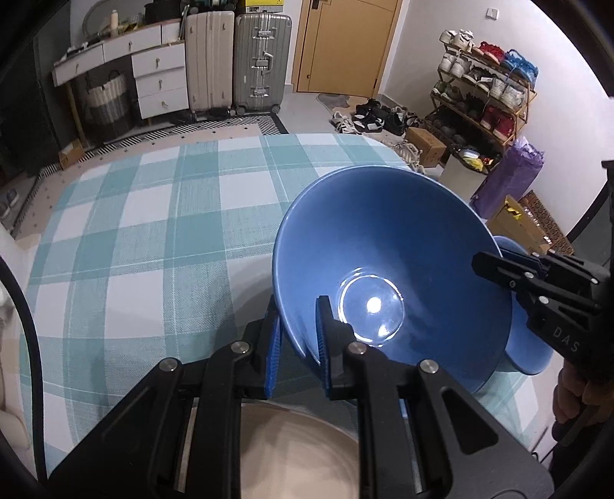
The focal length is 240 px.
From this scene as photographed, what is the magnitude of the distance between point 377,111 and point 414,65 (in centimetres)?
101.7

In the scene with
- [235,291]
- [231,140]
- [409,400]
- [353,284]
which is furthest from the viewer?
[231,140]

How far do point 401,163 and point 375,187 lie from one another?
378mm

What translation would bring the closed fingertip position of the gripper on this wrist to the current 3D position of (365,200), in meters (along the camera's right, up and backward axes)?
(0.056, 0.068, -0.064)

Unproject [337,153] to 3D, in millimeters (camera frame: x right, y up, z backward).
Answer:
(79, 182, -476)

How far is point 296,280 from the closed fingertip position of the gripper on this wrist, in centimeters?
1.9

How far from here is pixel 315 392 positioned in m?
0.206

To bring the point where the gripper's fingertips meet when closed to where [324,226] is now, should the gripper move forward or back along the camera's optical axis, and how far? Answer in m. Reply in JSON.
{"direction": "forward", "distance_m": 0.049}

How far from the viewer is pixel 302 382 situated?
21.1 cm

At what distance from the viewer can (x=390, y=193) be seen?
19.5 cm

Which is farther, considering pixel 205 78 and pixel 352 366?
pixel 205 78

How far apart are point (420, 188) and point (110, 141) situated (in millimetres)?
2174

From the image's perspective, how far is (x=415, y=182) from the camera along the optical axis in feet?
0.619

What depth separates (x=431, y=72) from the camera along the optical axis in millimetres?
1646

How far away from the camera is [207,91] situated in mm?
1376

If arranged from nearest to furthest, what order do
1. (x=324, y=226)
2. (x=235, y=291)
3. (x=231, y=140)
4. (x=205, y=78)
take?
1. (x=324, y=226)
2. (x=235, y=291)
3. (x=231, y=140)
4. (x=205, y=78)

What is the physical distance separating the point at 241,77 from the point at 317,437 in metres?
1.836

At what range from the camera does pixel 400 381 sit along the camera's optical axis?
6.7 centimetres

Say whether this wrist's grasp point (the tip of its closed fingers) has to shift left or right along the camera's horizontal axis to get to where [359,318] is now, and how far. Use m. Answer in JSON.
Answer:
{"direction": "right", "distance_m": 0.053}

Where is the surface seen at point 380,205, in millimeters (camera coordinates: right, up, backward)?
(72, 30, -199)

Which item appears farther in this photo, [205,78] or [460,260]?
[205,78]

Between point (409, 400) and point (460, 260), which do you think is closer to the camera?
point (409, 400)

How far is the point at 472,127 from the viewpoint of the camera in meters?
1.288

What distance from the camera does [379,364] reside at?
2.64 inches

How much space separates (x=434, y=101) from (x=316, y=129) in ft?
3.626

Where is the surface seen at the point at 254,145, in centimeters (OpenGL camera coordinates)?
(-9.5, 19.5, -45.6)

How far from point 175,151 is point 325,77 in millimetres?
2432
